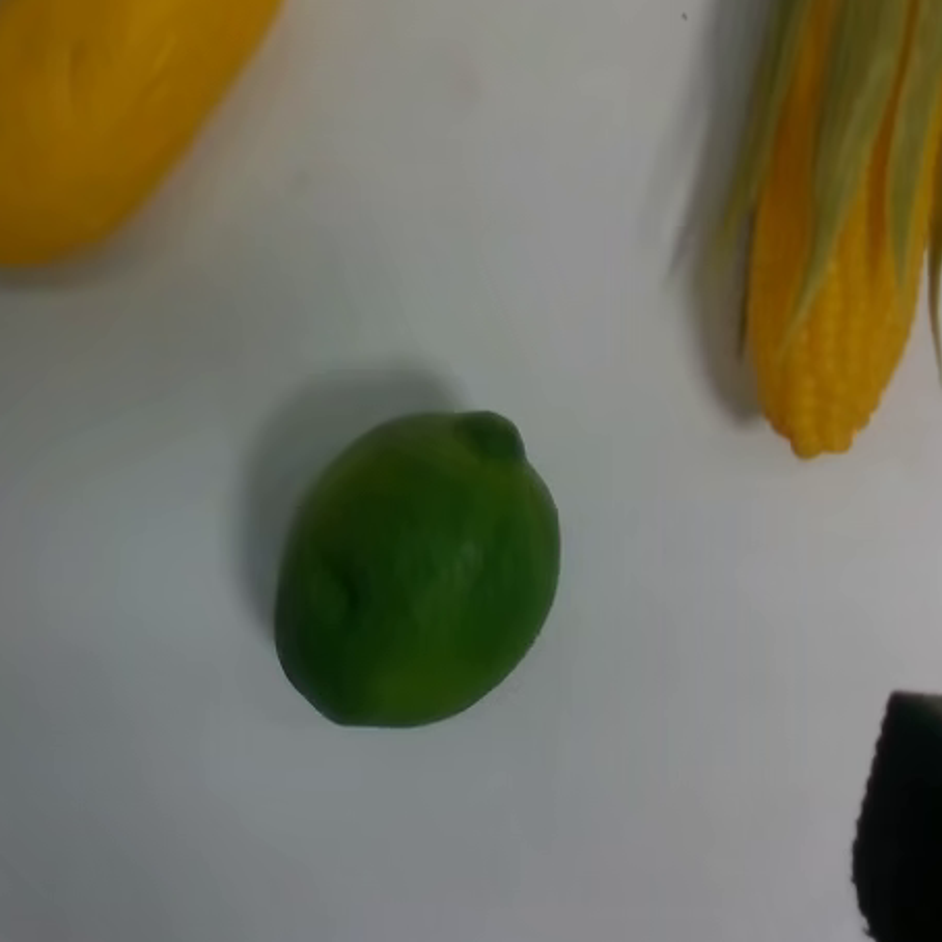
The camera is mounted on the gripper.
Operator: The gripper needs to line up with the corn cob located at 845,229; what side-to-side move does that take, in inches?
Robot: right by 4.1 in
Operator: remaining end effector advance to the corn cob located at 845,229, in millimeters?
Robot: roughly 164 mm
